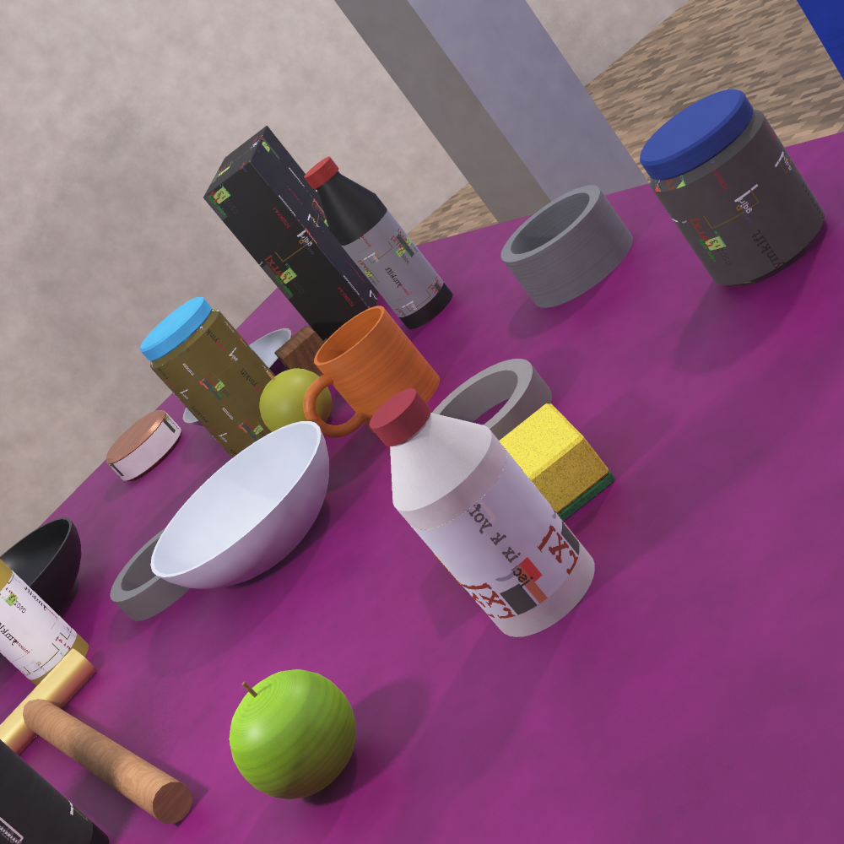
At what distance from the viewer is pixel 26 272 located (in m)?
3.85

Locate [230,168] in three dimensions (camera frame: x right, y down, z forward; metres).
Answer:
(-0.191, -0.253, 1.295)

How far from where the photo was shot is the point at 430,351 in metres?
1.14

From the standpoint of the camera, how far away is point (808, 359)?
0.73 m

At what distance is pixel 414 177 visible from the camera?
4.05 meters

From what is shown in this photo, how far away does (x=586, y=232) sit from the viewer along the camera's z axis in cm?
99.9

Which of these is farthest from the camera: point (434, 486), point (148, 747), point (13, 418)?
point (13, 418)

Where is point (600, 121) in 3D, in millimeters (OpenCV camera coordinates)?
(350, -588, 2540)

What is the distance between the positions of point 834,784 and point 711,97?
1.632 feet

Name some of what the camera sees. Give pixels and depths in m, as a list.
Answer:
- bottle (482, 516): 0.657 m
- box (289, 233): 1.276 m

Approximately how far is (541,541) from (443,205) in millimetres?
3485

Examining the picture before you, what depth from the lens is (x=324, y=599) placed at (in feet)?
2.90

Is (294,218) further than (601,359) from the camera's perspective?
Yes

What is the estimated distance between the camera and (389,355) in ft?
3.38

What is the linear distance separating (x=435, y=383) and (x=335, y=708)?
418 millimetres

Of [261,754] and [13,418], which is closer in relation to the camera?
[261,754]

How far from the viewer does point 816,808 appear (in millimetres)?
480

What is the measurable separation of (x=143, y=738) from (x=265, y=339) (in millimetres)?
601
